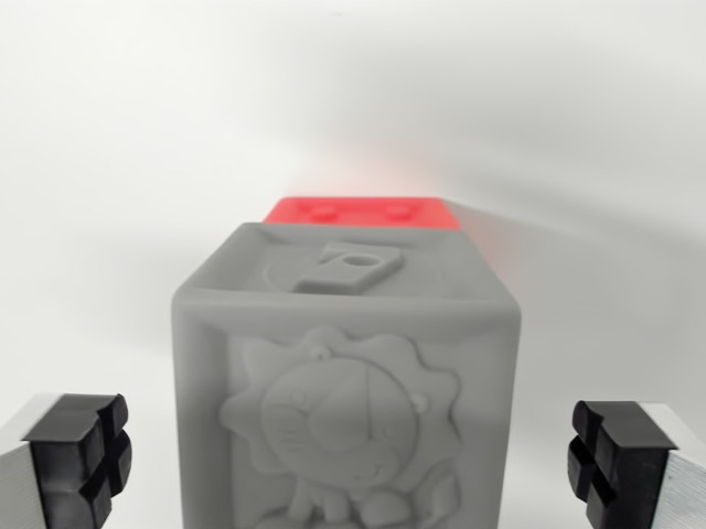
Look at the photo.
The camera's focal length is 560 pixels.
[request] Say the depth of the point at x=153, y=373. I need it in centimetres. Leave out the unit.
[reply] 20.3
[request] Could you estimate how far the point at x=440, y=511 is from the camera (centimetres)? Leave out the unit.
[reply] 9.5
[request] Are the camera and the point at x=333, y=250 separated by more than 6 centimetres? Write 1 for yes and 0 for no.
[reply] 1
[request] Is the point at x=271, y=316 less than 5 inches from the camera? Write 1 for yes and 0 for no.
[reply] 1
